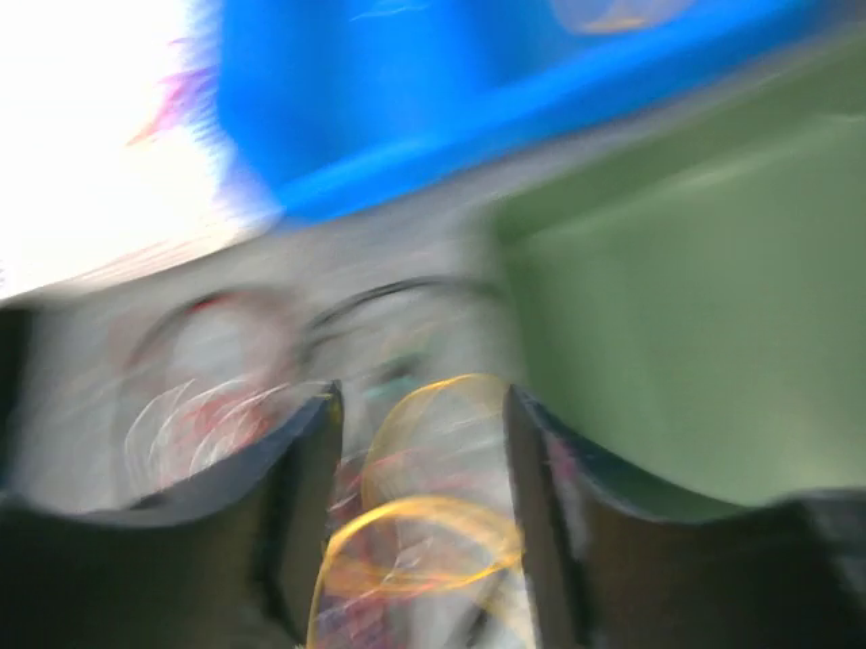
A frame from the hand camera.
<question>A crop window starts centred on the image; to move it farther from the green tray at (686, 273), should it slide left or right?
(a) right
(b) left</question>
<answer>(b) left</answer>
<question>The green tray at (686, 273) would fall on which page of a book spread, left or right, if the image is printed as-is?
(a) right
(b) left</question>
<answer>(a) right</answer>
